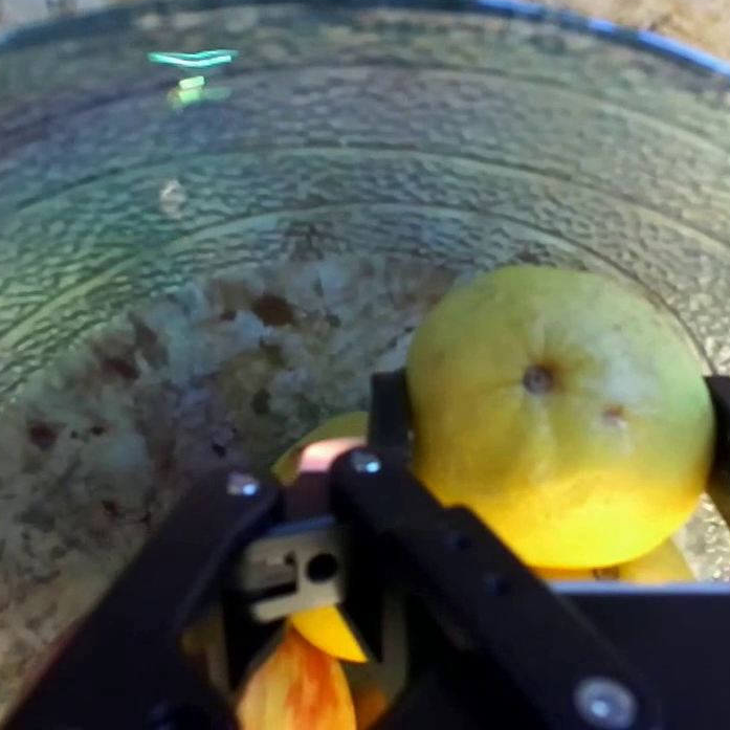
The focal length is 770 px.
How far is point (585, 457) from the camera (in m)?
0.137
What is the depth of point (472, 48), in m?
0.108
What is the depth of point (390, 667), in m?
0.107
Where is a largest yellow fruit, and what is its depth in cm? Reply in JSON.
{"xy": [561, 406], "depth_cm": 13.9}
